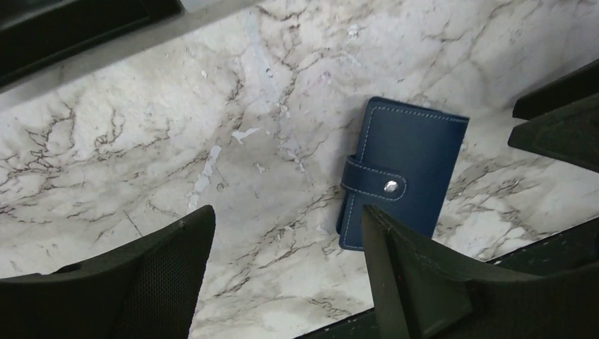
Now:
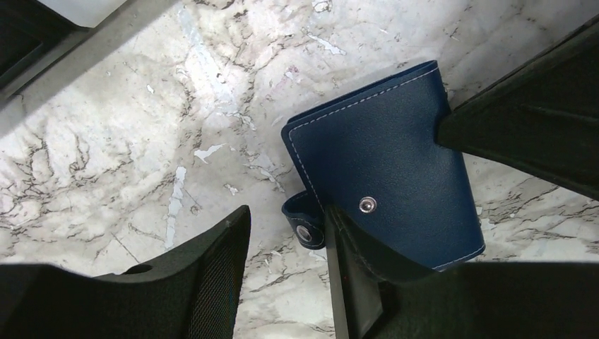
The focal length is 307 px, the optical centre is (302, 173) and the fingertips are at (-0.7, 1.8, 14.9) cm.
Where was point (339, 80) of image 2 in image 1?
[358, 85]
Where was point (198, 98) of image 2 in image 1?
[246, 86]
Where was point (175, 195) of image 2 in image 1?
[205, 173]
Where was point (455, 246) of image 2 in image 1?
[432, 222]
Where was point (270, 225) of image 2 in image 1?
[288, 201]
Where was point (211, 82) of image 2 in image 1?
[260, 75]
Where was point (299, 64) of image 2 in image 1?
[332, 70]
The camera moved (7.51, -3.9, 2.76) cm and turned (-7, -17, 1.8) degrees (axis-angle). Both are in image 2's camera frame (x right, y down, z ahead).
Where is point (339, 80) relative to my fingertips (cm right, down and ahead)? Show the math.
Same point in image 1: (358, 85)
Lens distortion: small
With the camera's turn undone = (358, 85) rotated by (7, 17, -1.8) degrees = (462, 27)
Disparity in x = 462 − 339 = 123 px
Pixels from centre = 462 − 302 = 160 px
Depth = (focal length × move right − pixels from centre × move ahead) ÷ disparity = (307 × 7.51 − 160 × 2.76) ÷ 123 = (2305.57 − 441.6) ÷ 123 = 1863.97 ÷ 123 = 15.2 cm
Right of the camera = (x − centre x) × depth ÷ focal length = (339 − 302) × 15.2 ÷ 307 = 1.8 cm
Down from the camera = (y − centre y) × depth ÷ focal length = (80 − 173) × 15.2 ÷ 307 = -4.6 cm
From the fingertips = (right, down, depth) − fingertips = (1.8, -4.6, 15.2) − (-0.7, 1.8, 14.9) = (2.5, -6.4, 0.3) cm
Between the fingers? no
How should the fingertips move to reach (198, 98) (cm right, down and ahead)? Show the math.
Same point in image 1: (246, 86)
Lens distortion: small
With the camera's turn undone = (246, 86) rotated by (7, 17, -1.8) degrees = (334, 45)
Disparity in x = 334 − 198 = 136 px
Pixels from centre = 334 − 302 = 32 px
Depth = (focal length × move right − pixels from centre × move ahead) ÷ disparity = (307 × 7.51 − 32 × 2.76) ÷ 136 = (2305.57 − 88.32) ÷ 136 = 2217.25 ÷ 136 = 16.3 cm
Right of the camera = (x − centre x) × depth ÷ focal length = (198 − 302) × 16.3 ÷ 307 = -5.5 cm
Down from the camera = (y − centre y) × depth ÷ focal length = (98 − 173) × 16.3 ÷ 307 = -4.0 cm
From the fingertips = (right, down, depth) − fingertips = (-5.5, -4.0, 16.3) − (-0.7, 1.8, 14.9) = (-4.8, -5.8, 1.4) cm
Between the fingers? no
